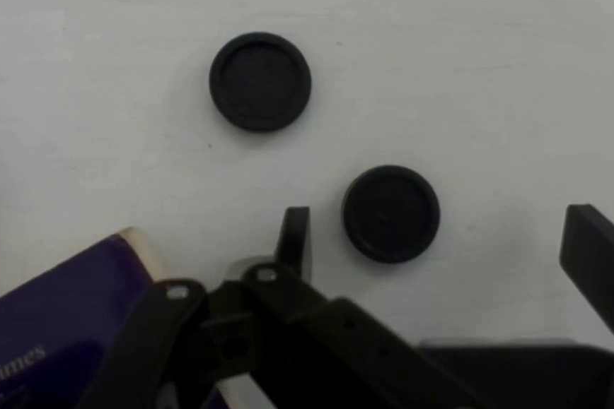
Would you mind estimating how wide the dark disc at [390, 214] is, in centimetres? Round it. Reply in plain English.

The dark disc at [390, 214] measures 3 cm across.

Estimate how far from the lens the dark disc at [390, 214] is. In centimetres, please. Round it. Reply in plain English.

The distance from the camera to the dark disc at [390, 214] is 16 cm.

